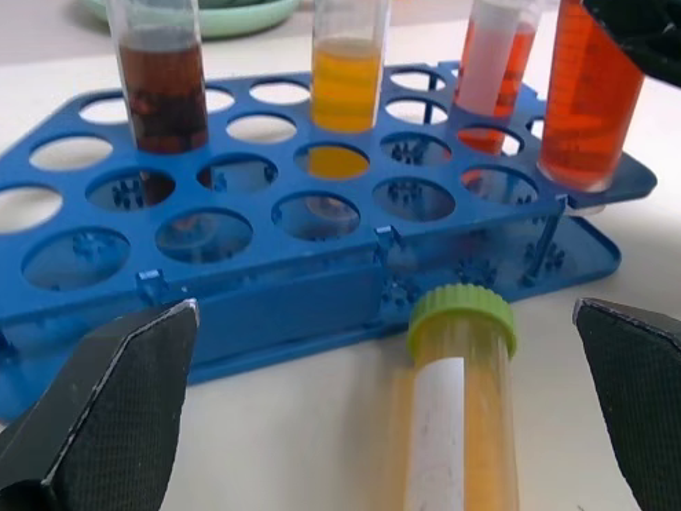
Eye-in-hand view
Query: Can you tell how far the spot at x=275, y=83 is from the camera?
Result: 260 mm
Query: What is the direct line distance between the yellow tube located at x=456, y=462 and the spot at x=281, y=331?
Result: 73 mm
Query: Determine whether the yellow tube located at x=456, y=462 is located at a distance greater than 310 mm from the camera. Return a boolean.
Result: false
